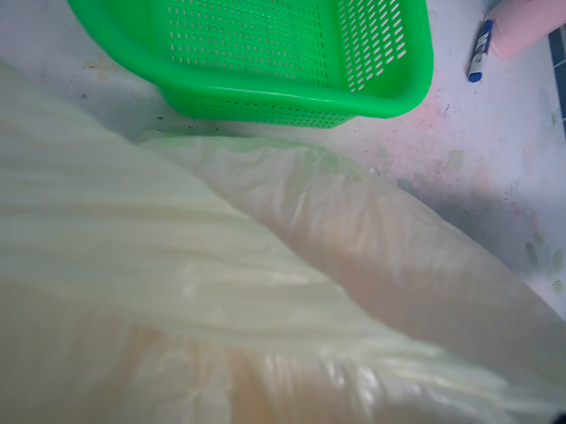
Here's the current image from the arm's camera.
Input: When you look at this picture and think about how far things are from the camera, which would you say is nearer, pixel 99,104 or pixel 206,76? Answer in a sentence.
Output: In this photo, of pixel 99,104 and pixel 206,76, the one closer to the camera is pixel 206,76.
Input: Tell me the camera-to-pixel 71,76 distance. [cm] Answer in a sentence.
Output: The distance from the camera to pixel 71,76 is 21.1 cm.
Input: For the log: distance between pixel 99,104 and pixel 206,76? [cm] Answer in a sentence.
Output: In the real scene, pixel 99,104 and pixel 206,76 are separated by 13.0 cm, point to point.
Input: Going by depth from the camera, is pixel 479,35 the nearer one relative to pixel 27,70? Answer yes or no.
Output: No.
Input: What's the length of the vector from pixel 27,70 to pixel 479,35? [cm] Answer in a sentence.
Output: From pixel 27,70 to pixel 479,35 it is 63.2 cm.
